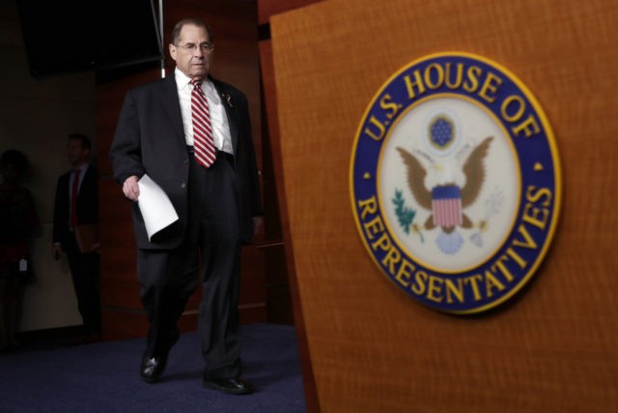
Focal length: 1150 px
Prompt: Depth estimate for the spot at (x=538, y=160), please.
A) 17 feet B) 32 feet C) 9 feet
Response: C) 9 feet

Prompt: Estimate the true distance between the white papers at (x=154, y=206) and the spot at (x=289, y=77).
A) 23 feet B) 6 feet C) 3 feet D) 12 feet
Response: B) 6 feet

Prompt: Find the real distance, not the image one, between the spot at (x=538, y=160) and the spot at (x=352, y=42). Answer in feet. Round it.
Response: 2 feet.

